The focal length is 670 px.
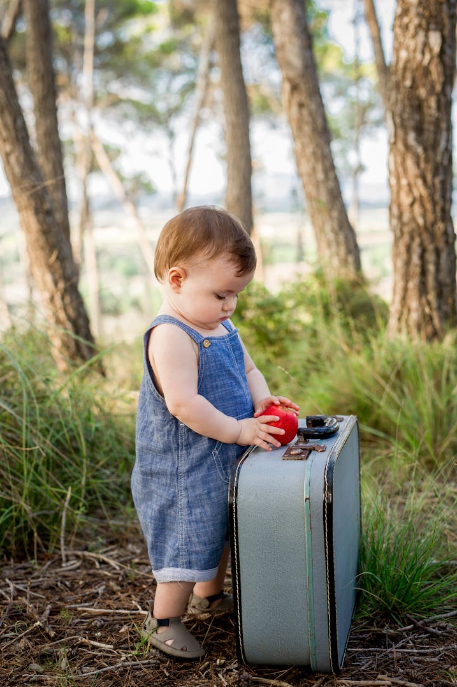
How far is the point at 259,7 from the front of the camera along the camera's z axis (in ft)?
45.2

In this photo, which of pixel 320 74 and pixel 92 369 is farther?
pixel 320 74

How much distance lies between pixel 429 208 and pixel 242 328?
1.83m

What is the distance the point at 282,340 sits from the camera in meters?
5.31

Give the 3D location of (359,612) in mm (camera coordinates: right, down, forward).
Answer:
(407, 837, 2094)

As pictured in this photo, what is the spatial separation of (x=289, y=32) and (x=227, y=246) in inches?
218

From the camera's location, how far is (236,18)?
8.79 meters

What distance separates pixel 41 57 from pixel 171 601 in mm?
6463

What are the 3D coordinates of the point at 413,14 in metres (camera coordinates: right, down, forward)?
(1.05, -1.87, 3.85)

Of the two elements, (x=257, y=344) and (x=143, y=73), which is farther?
(x=143, y=73)

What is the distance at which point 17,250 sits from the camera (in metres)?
29.0

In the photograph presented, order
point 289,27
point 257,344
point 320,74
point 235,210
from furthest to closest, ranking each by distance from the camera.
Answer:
point 320,74 → point 235,210 → point 289,27 → point 257,344

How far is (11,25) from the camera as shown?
760 cm

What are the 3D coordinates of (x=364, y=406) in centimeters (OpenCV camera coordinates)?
(75, 34, 370)

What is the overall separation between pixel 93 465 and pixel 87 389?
400mm

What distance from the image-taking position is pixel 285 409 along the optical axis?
1.99 metres

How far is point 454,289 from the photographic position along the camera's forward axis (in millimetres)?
4096

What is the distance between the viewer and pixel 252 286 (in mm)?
5511

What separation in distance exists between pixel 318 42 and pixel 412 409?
18.1 m

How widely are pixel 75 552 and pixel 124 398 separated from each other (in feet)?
3.34

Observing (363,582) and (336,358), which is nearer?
(363,582)

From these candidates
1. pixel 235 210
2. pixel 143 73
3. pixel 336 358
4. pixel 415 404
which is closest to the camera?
pixel 415 404

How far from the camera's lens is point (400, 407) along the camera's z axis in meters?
3.48
